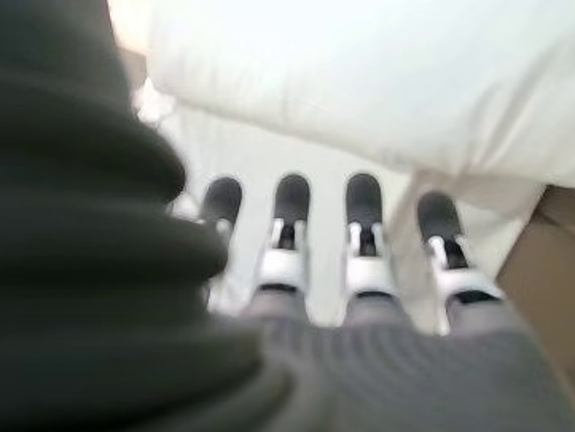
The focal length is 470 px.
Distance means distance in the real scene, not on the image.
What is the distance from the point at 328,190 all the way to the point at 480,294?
1.596 feet

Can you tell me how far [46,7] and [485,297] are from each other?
4.51 inches

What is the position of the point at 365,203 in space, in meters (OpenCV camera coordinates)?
(0.025, -0.004, 0.151)

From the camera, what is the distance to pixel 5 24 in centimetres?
5.5

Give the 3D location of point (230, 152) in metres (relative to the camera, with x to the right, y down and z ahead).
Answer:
(-0.109, -0.120, 0.880)

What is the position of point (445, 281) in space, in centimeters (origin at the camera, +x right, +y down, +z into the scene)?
(4.2, 1.7, 13.0)

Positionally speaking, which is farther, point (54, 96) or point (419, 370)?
point (419, 370)

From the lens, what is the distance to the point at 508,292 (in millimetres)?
551

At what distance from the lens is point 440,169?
43.8 cm

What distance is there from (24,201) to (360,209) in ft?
0.362

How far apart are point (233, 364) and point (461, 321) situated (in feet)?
0.244

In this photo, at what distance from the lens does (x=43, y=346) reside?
5.0 cm

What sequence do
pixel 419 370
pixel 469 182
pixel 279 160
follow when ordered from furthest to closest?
pixel 279 160 → pixel 469 182 → pixel 419 370

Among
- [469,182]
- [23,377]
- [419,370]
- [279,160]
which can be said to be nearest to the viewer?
[23,377]

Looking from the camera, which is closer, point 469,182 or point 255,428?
point 255,428

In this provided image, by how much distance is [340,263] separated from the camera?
22.59 inches

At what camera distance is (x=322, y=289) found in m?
0.595

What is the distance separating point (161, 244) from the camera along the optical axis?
0.061 metres

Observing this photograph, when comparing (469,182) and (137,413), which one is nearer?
(137,413)

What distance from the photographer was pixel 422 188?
1.656 feet

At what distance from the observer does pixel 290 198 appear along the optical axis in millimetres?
153

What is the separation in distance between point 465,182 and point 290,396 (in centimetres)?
47.1

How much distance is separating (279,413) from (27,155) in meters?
0.044
